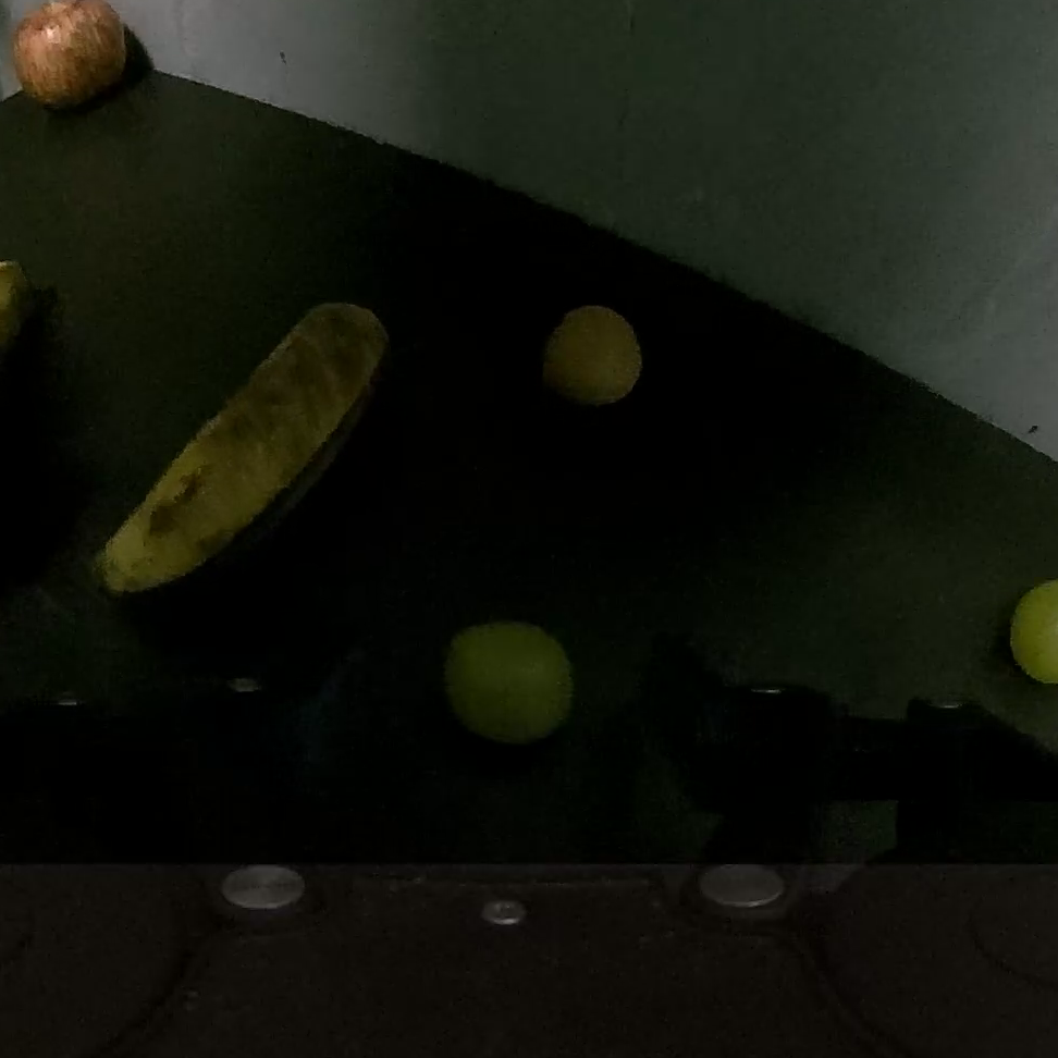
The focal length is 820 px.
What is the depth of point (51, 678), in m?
0.178
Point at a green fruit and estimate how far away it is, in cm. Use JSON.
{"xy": [1053, 631], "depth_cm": 16.1}
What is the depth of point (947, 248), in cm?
20.5
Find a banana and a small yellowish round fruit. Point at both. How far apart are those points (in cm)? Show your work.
Banana: at (273, 430), depth ~ 18.6 cm
Small yellowish round fruit: at (508, 676), depth ~ 15.8 cm
Difference across the image ~ 7.4 cm
Depth difference = 18.6 - 15.8 = 2.8 cm
Distance = sqrt(difference across the image**2 + depth difference**2) = sqrt(7.4**2 + 2.8**2) = 7.9 cm
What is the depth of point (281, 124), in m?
0.335
